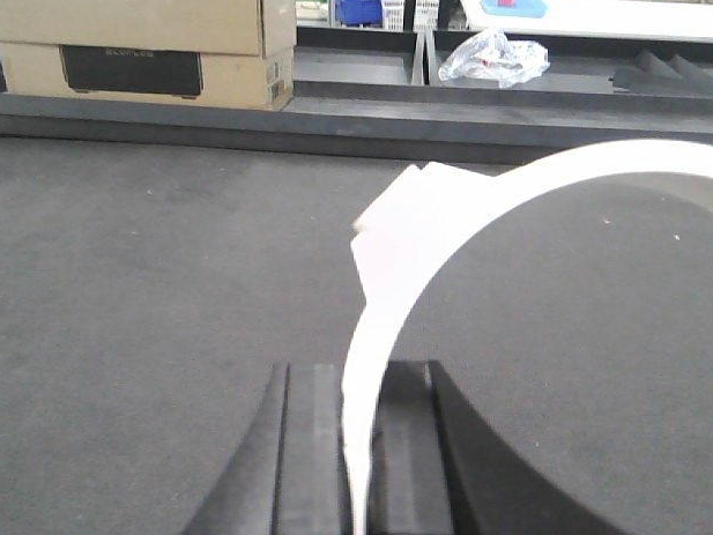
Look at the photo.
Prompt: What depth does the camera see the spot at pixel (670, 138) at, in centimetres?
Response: 94.8 centimetres.

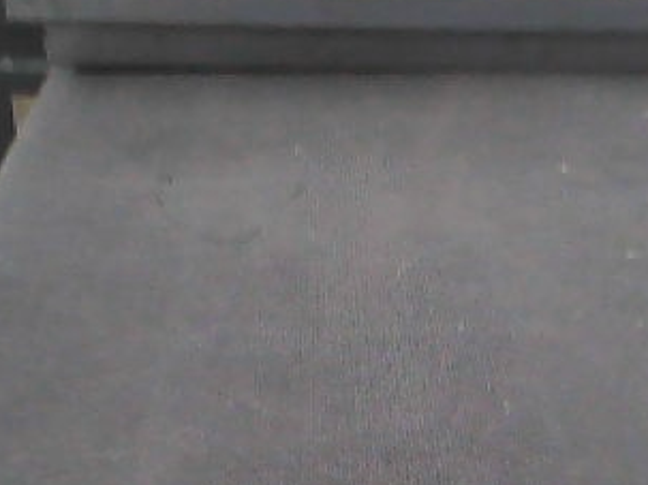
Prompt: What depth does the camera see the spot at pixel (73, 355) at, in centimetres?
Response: 58.3 centimetres.

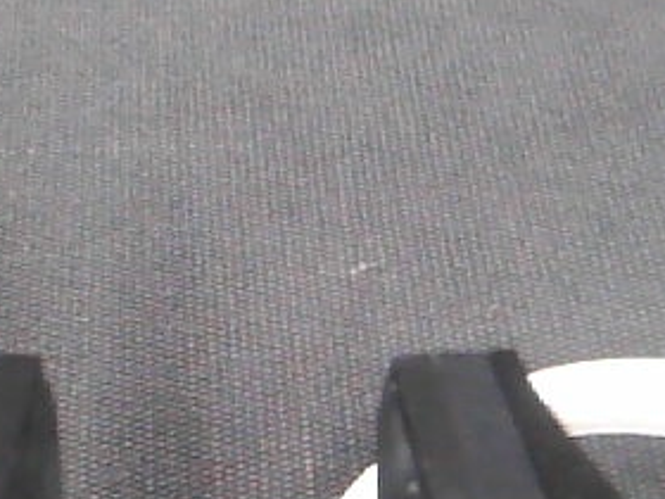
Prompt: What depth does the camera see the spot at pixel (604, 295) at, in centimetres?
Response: 27.3 centimetres.

